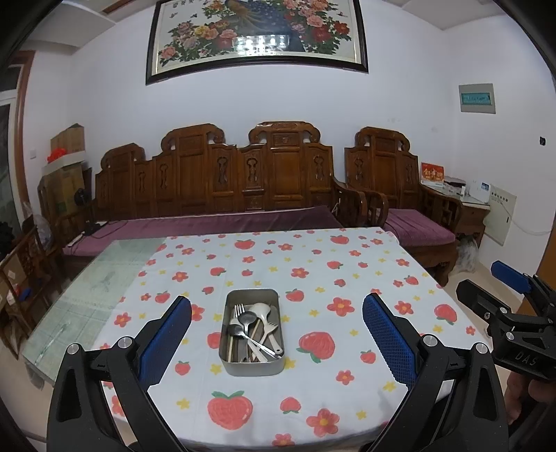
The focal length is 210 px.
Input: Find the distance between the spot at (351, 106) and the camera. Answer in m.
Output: 1.36 meters
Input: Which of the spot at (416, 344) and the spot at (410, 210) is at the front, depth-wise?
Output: the spot at (416, 344)
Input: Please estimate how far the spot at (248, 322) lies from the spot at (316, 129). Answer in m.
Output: 1.42 meters
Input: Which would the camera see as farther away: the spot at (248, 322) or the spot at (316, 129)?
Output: the spot at (316, 129)
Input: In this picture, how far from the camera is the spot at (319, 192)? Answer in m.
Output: 1.52 meters
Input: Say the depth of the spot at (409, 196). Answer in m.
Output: 1.52 meters
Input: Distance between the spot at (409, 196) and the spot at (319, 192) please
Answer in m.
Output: 0.79 meters
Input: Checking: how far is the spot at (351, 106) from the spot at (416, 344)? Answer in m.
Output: 1.75 meters
